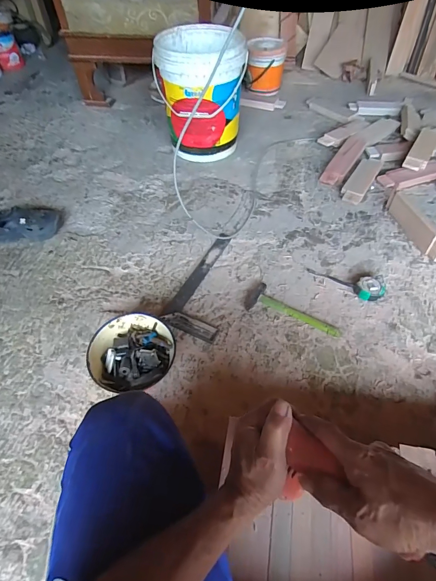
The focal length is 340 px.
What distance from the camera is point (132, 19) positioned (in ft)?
4.41

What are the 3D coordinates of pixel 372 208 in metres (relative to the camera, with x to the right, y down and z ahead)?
(0.510, -0.271, 1.123)

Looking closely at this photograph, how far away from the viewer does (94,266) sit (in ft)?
3.27

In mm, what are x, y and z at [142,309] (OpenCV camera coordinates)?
(-200, 51, 897)

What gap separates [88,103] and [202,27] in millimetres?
739

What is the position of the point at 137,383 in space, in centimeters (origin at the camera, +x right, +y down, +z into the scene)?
(-16.8, 19.4, 70.8)

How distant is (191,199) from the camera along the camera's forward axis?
1.18m

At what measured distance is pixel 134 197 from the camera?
1212 mm

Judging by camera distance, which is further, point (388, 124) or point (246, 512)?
point (388, 124)

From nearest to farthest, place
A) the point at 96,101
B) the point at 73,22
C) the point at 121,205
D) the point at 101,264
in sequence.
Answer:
the point at 101,264 → the point at 121,205 → the point at 73,22 → the point at 96,101

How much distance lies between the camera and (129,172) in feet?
4.28

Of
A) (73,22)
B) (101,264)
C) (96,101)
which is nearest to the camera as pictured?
(101,264)

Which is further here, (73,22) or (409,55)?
(409,55)

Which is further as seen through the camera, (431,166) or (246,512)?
(431,166)

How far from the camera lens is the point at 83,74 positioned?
1.55 meters

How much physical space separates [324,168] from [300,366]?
82.0 centimetres

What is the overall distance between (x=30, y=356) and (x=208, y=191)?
29.97 inches

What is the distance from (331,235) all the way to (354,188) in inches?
9.23

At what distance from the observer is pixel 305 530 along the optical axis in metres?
0.49

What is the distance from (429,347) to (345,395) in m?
0.25

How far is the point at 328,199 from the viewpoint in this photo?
1169 mm

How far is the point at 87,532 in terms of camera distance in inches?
13.51

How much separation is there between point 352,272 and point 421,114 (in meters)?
1.01
